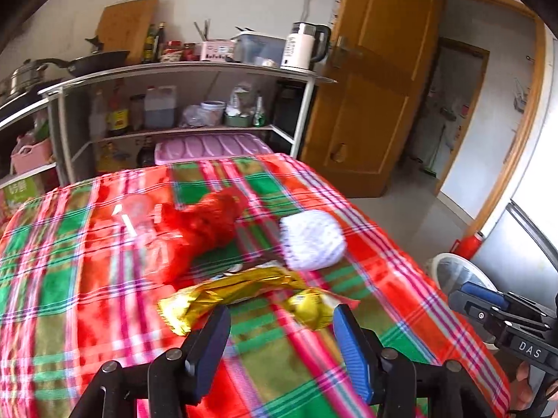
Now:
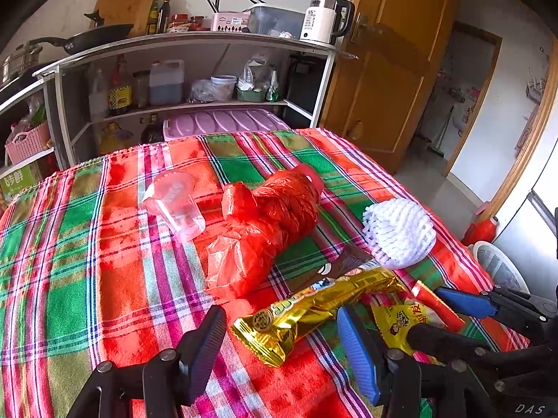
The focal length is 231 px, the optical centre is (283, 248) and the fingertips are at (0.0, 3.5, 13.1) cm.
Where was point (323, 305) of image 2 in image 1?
[214, 291]
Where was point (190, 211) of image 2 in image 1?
[148, 223]
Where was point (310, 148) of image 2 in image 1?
[262, 172]
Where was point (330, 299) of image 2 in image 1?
[218, 284]
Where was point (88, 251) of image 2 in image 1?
[76, 249]
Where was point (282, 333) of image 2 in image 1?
[184, 309]
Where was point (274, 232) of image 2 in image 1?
[191, 237]
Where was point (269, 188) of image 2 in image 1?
[193, 206]
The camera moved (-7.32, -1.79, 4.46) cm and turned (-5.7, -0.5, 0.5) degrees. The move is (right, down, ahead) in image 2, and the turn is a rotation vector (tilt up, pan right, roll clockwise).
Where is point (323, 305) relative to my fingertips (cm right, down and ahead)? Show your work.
Same point in image 1: (214, 291)
Lens distortion: small
Without the rotation = (214, 291) rotated by (5.7, 0.5, -0.5) degrees = (217, 268)
Shift in x = 217 − 323 = -106 px
Pixels from centre = 217 − 283 = -66 px
Depth = (focal length × move right − pixels from centre × move ahead) ÷ shift = (231 × (-7.32) − (-66) × 4.46) ÷ (-106) = (-1690.92 − (-294.36)) ÷ (-106) = -1396.56 ÷ (-106) = 13.2 cm
Right of the camera = (x − centre x) × depth ÷ focal length = (323 − 283) × 13.2 ÷ 231 = 2.3 cm
Down from the camera = (y − centre y) × depth ÷ focal length = (305 − 248) × 13.2 ÷ 231 = 3.3 cm
Offset = (right, down, depth) − fingertips = (2.3, 3.3, 13.2) − (0.0, 3.5, 13.1) = (2.3, -0.2, 0.1) cm
Between the fingers? maybe
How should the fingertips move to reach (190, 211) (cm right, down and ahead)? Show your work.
Same point in image 1: (148, 223)
Lens distortion: too large to triangulate
Depth ≈ 16.0 cm
Right of the camera ≈ -6.9 cm
Down from the camera ≈ -2.8 cm
Offset = (right, down, depth) − fingertips = (-6.9, -2.8, 16.0) − (0.0, 3.5, 13.1) = (-6.9, -6.3, 2.9) cm
Between the fingers? no
